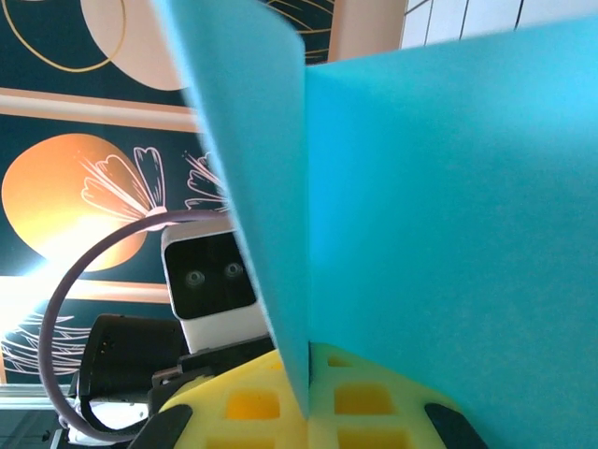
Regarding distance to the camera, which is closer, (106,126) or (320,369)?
(320,369)

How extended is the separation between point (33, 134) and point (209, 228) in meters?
0.651

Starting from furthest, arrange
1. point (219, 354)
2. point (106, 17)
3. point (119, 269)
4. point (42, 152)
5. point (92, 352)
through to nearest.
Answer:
point (119, 269), point (42, 152), point (106, 17), point (92, 352), point (219, 354)

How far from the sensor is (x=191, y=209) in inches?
27.57

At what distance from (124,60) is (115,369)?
57.3 cm

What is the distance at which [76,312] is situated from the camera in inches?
30.15

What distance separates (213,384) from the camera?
0.070 meters

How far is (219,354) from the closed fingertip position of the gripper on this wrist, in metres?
0.099

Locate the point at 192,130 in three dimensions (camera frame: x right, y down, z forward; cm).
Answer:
(-19.2, -17.6, 66.3)

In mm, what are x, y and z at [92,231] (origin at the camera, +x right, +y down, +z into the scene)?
(-391, 6, 696)

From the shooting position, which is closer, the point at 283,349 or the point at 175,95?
the point at 283,349

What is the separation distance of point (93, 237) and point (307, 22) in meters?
0.554

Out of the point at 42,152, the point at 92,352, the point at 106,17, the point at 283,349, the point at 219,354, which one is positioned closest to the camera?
the point at 283,349

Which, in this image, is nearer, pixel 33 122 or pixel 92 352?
pixel 92 352

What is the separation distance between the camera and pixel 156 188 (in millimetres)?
684

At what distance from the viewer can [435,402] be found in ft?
0.207

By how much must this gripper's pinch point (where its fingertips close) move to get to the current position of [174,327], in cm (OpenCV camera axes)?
(-8.9, 3.5, 16.3)

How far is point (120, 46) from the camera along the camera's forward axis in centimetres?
61.5

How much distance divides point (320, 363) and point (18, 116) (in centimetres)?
77.2

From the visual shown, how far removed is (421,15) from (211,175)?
42.9 centimetres

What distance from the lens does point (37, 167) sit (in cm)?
65.7

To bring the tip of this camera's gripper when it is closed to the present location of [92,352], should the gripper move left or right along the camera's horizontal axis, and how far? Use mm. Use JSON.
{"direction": "left", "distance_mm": 129}

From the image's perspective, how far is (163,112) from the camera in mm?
650

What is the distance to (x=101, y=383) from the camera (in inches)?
8.80

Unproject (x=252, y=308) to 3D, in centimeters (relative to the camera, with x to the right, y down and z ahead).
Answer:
(-2.4, 4.1, 19.2)

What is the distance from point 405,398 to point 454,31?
1.579 ft

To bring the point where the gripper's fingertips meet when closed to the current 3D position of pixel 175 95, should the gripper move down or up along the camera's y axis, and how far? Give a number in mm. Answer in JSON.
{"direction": "up", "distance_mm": 267}
